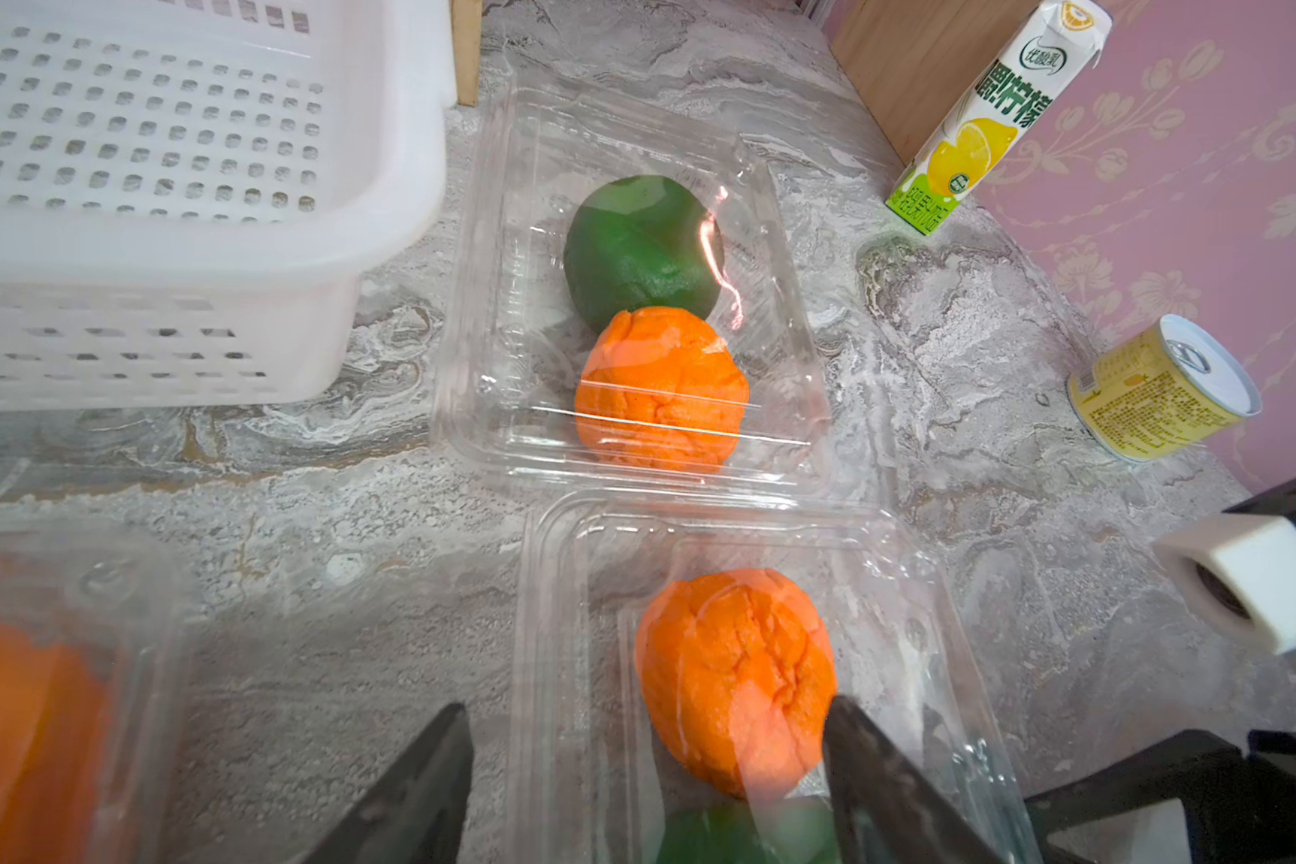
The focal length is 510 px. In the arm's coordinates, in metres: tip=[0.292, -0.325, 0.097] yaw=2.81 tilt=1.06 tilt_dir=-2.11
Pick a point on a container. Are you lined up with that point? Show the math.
Container: at (603, 793)
Going straight down, the gripper lands at: (558, 742)
Offset right in the image ≈ 0.016 m
Offset up in the image ≈ -0.013 m
Image right, in the arm's axes = (cos(yaw), sin(yaw)) = (cos(2.81), sin(2.81)) = (-0.946, 0.326)
Image up, in the arm's axes = (-sin(yaw), cos(yaw)) = (-0.326, -0.946)
Move = offset right · image right + offset up · image up = 0.016 · (-0.946, 0.326) + (-0.013) · (-0.326, -0.946) = (-0.011, 0.018) m
Goal = tip + move = (0.292, -0.325) + (-0.011, 0.018) = (0.281, -0.307) m
Distance to move = √((-0.011)² + 0.018²) = 0.021 m
Lined up (within 0.02 m)? 0.021 ≥ 0.02, so no
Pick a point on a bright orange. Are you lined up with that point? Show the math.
Bright orange: at (733, 645)
Going straight down, the gripper lands at: (558, 742)
Offset right in the image ≈ 0.041 m
Offset up in the image ≈ 0.022 m
Image right, in the arm's axes = (cos(yaw), sin(yaw)) = (cos(2.81), sin(2.81)) = (-0.946, 0.326)
Image up, in the arm's axes = (-sin(yaw), cos(yaw)) = (-0.326, -0.946)
Move = offset right · image right + offset up · image up = 0.041 · (-0.946, 0.326) + 0.022 · (-0.326, -0.946) = (-0.046, -0.007) m
Goal = tip + move = (0.292, -0.325) + (-0.046, -0.007) = (0.246, -0.332) m
Distance to move = √((-0.046)² + (-0.007)²) = 0.047 m
Lined up (within 0.02 m)? 0.047 ≥ 0.02, so no
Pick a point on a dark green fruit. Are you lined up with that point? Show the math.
Dark green fruit: at (633, 254)
Going straight down, the gripper lands at: (558, 742)
Offset right in the image ≈ 0.006 m
Offset up in the image ≈ 0.161 m
Image right, in the arm's axes = (cos(yaw), sin(yaw)) = (cos(2.81), sin(2.81)) = (-0.946, 0.326)
Image up, in the arm's axes = (-sin(yaw), cos(yaw)) = (-0.326, -0.946)
Move = offset right · image right + offset up · image up = 0.006 · (-0.946, 0.326) + 0.161 · (-0.326, -0.946) = (-0.058, -0.150) m
Goal = tip + move = (0.292, -0.325) + (-0.058, -0.150) = (0.234, -0.475) m
Distance to move = √((-0.058)² + (-0.150)²) = 0.161 m
Lined up (within 0.02 m)? 0.161 ≥ 0.02, so no
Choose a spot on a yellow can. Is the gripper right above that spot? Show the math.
Yellow can: at (1169, 389)
Going straight down, the gripper lands at: (558, 742)
Offset right in the image ≈ 0.357 m
Offset up in the image ≈ 0.180 m
Image right, in the arm's axes = (cos(yaw), sin(yaw)) = (cos(2.81), sin(2.81)) = (-0.946, 0.326)
Image up, in the arm's axes = (-sin(yaw), cos(yaw)) = (-0.326, -0.946)
Move = offset right · image right + offset up · image up = 0.357 · (-0.946, 0.326) + 0.180 · (-0.326, -0.946) = (-0.396, -0.054) m
Goal = tip + move = (0.292, -0.325) + (-0.396, -0.054) = (-0.104, -0.379) m
Distance to move = √((-0.396)² + (-0.054)²) = 0.400 m
Lined up (within 0.02 m)? 0.400 ≥ 0.02, so no
